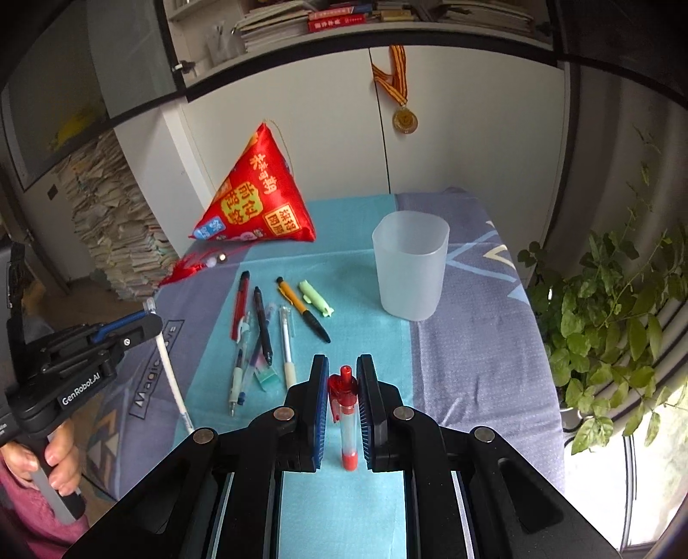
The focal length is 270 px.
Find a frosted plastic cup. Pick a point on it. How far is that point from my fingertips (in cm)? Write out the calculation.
Where the fingertips would meet: at (343, 366), depth ≈ 12.9 cm
Frosted plastic cup: at (410, 267), depth ≈ 22.1 cm
Forward = object depth − fingertip depth = 22.1 − 12.9 = 9.2 cm
Right of the fingertips ≈ 5.8 cm
Down from the fingertips ≈ -5.9 cm
Distance = √(forward² + right² + down²) = √(9.2² + 5.8² + (-5.9)²) = 12.4 cm
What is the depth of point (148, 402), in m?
0.25
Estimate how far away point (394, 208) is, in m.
0.44
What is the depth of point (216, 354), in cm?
29.2
